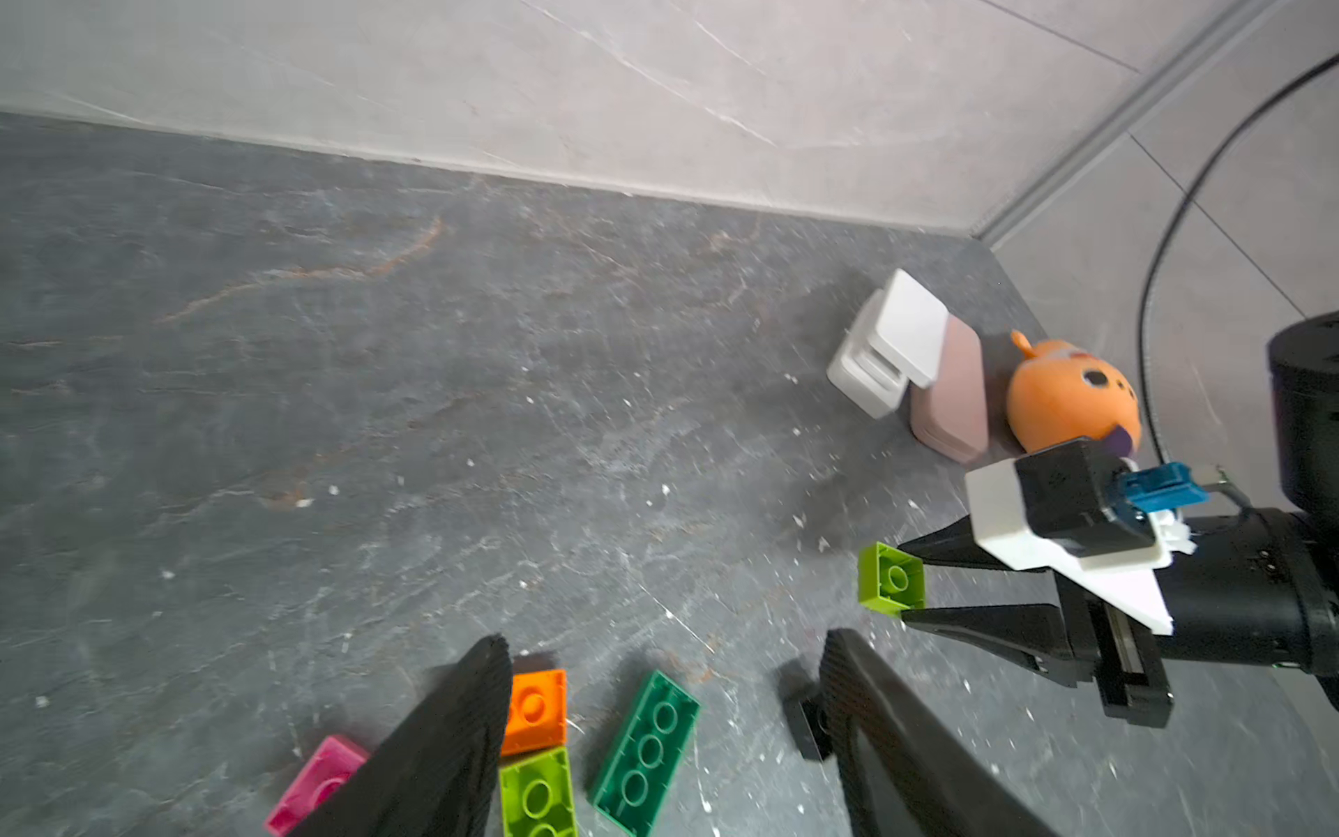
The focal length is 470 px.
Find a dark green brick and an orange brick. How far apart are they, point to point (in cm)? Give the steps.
Dark green brick: pixel (646, 749), depth: about 24.8 cm
Orange brick: pixel (533, 709), depth: about 24.4 cm
Difference in the image plane: about 6.3 cm
Depth difference = 24.8 - 24.4 = 0.4 cm
Distance = sqrt(difference in the image plane^2 + depth difference^2) = sqrt(6.3^2 + 0.4^2) = 6.3 cm
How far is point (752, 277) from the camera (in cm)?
48.4
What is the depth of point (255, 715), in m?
0.215
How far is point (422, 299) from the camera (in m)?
0.341
